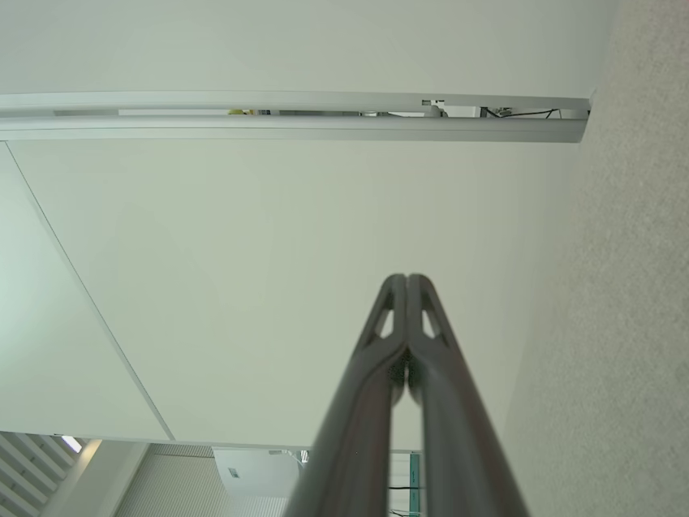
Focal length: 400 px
how far between the spot at pixel (237, 290) and the spot at pixel (437, 183)
(Unit: m) Roughly is fine. Tell me briefly. Best guess: 0.50 meters.
What distance is the spot at pixel (502, 121) from the camera at? (Unit: m) Roughly is fine. Answer in a sentence. That's 0.62 meters.
Need depth of the spot at pixel (437, 183) from the camera. (Unit: m) Roughly is fine. Tell me briefly. Somewhere near 0.69 meters.
Which is nearer to us in this shot, the spot at pixel (86, 175) or the spot at pixel (390, 73)? Answer in a sentence. The spot at pixel (390, 73) is closer to the camera.
